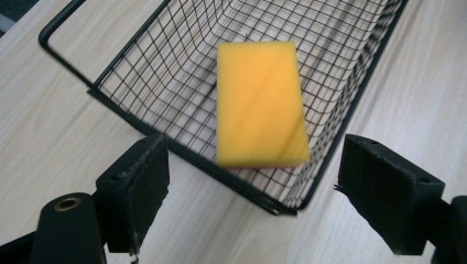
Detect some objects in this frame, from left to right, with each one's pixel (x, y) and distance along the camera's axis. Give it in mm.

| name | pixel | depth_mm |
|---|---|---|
| black wire basket | [162, 80] | 237 |
| yellow sponge | [260, 121] | 183 |

